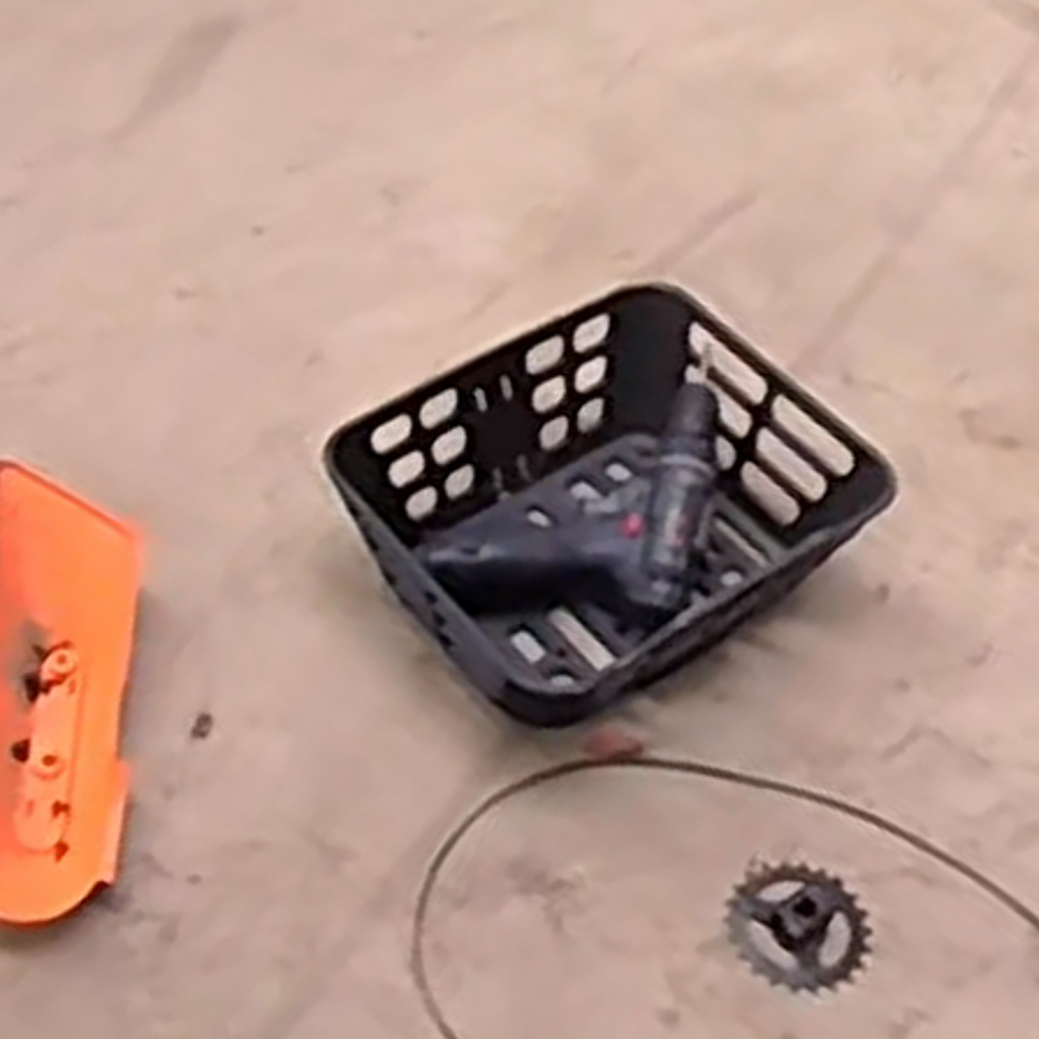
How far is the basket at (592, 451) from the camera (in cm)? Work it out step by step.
Edge pixels: (415, 623), (818, 397)
Real size ≈ 32.3 cm
Size in pixels = sqrt((818 - 415)^2 + (623 - 397)^2) = 462 px
Focal length ≈ 1710 px
Depth = focal length * real size / size in pixels = 1710 * 32.3 / 462 = 119.6 cm
